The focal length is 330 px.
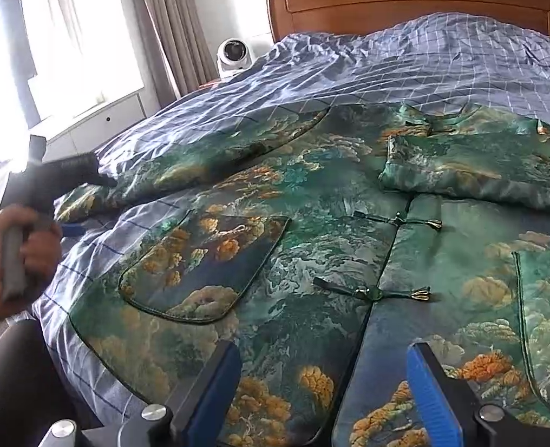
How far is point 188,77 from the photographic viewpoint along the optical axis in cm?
233.1

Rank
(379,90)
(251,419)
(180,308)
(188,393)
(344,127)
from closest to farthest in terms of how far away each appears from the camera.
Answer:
1. (188,393)
2. (251,419)
3. (180,308)
4. (344,127)
5. (379,90)

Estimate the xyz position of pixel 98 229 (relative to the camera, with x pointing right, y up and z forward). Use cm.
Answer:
(-28.7, -0.4, 48.5)

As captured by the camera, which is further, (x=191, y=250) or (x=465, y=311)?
(x=191, y=250)

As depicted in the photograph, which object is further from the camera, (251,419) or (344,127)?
(344,127)

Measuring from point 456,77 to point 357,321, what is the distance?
96.1 cm

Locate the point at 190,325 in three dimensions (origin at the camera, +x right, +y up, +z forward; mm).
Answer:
(-65, -75, 237)

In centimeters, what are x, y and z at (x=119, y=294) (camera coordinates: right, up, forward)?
(-14.5, -6.1, 27.9)

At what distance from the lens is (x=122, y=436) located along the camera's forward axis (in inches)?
2.51

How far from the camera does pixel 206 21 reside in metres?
2.266

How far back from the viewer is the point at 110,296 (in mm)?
280

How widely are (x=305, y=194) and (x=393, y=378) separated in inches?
9.13

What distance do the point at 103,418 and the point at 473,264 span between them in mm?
345

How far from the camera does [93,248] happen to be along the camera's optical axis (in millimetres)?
418

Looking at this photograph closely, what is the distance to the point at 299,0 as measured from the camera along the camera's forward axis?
67.87 inches

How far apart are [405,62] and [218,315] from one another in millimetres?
1260

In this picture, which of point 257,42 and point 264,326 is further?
point 257,42

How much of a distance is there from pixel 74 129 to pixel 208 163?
6.247ft

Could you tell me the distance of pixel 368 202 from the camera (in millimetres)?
312

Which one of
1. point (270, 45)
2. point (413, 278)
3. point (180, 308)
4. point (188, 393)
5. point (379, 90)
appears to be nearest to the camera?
point (188, 393)

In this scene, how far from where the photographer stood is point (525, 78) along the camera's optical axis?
773mm

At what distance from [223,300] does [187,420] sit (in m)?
0.174

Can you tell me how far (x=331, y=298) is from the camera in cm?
21.8
